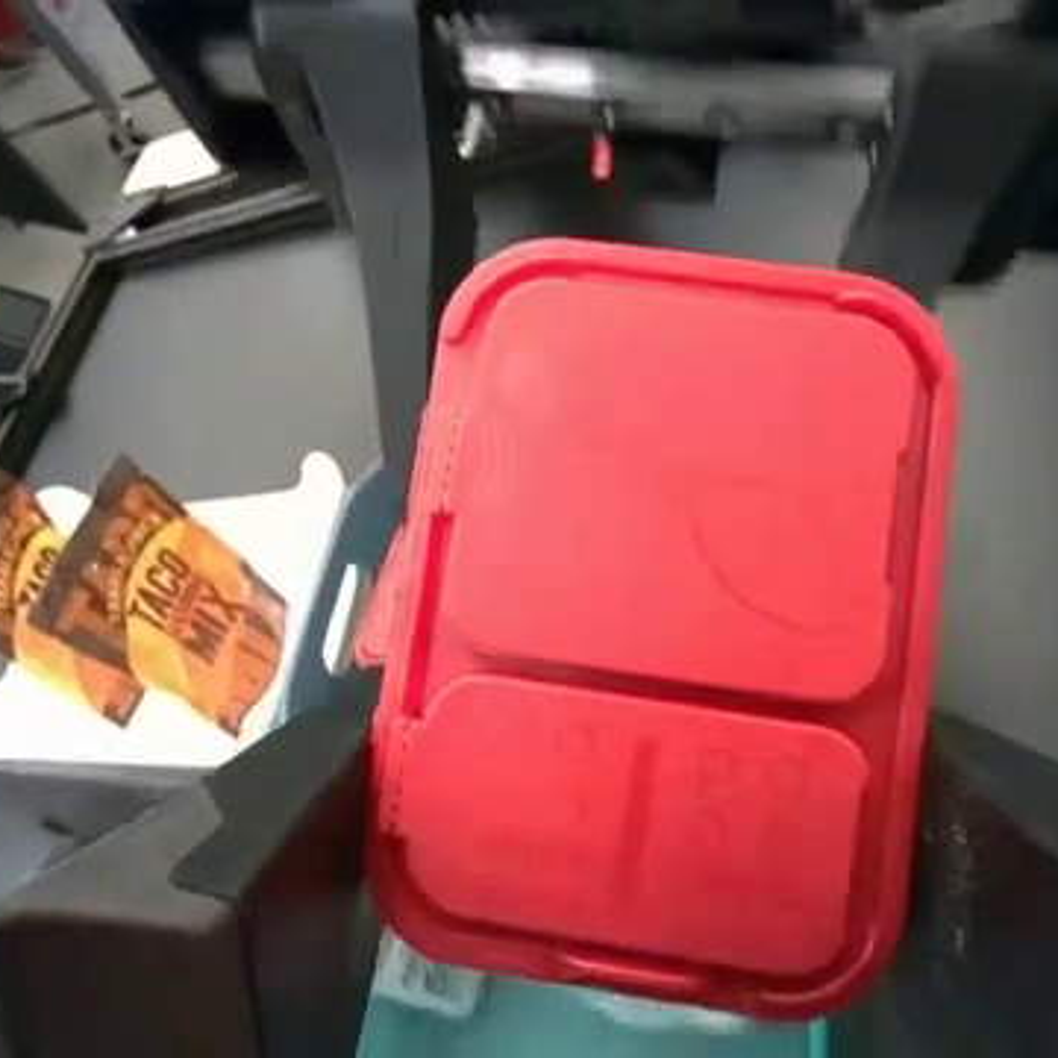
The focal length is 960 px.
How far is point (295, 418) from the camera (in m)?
0.564
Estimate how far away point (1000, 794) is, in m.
0.073
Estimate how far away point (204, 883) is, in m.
0.060
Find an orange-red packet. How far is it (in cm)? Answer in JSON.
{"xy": [157, 592], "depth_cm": 40.0}
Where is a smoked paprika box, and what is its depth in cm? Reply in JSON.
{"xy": [653, 630], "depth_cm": 8.4}
